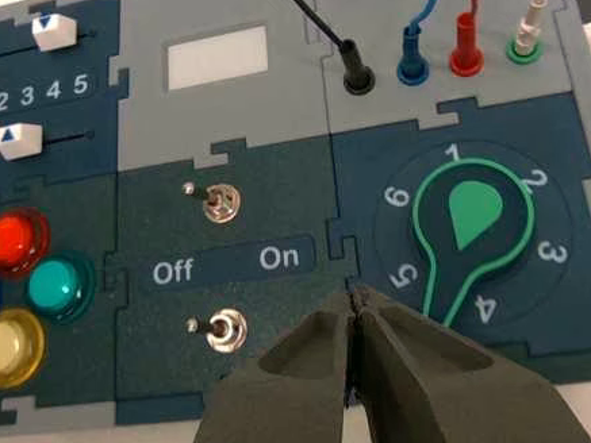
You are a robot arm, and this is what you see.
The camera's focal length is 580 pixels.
### Less than 4 inches from the camera: is that where the green teardrop knob at pixel [468, 228] is? Reply YES or NO.
NO

### Less than 4 inches from the camera: is that where pixel [152, 300] is? Reply YES or NO.
NO

### Less than 20 inches from the camera: is that where pixel [483, 81] is? Reply YES or NO.
YES

### Less than 5 inches from the camera: is that where pixel [314, 89] is? Reply YES or NO.
NO

### Less than 15 inches from the camera: is that where pixel [187, 272] is? Reply YES or NO.
YES

### Less than 4.7 inches from the camera: is that where pixel [35, 118] is? Reply YES or NO.
NO

### Please report the distance between the lens and pixel [583, 134]. Answer in inches.
8.4

### How far does the camera sit from pixel [29, 168] (inches)?
10.7

